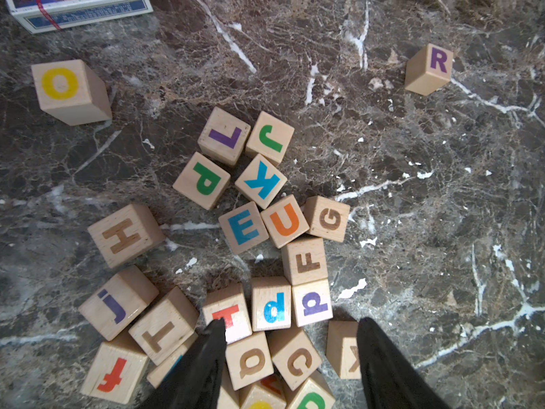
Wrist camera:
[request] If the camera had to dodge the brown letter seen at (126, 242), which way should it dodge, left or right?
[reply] Right
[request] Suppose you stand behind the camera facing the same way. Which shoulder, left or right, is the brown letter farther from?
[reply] Right
